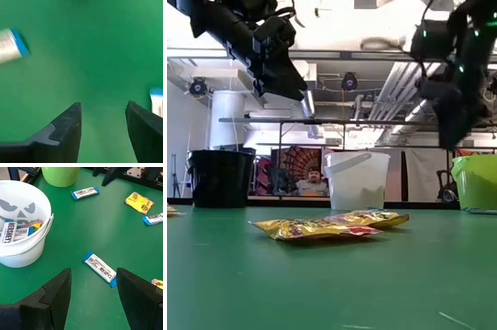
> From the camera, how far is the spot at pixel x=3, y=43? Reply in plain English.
The photo places the spot at pixel x=3, y=43 at a depth of 22.0 cm.
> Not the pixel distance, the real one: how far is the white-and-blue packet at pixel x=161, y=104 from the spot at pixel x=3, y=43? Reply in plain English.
The actual distance between the white-and-blue packet at pixel x=161, y=104 and the spot at pixel x=3, y=43 is close to 22.7 cm.
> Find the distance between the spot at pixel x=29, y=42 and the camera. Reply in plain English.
The spot at pixel x=29, y=42 is at a depth of 22.6 cm.
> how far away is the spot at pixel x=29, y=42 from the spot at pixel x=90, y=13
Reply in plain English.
Measured in 3D, the distance from the spot at pixel x=90, y=13 to the spot at pixel x=29, y=42 is 9.4 cm.
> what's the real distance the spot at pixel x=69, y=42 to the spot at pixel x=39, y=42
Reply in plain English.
The distance from the spot at pixel x=69, y=42 to the spot at pixel x=39, y=42 is 4.2 cm.
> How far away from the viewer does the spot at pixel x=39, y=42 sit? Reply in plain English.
The spot at pixel x=39, y=42 appears at a camera distance of 22.6 cm.
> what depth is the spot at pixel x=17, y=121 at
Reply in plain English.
The spot at pixel x=17, y=121 appears at a camera distance of 22.8 cm.
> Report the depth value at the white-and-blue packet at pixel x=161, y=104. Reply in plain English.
Looking through the camera, the white-and-blue packet at pixel x=161, y=104 is about 20.9 cm away.
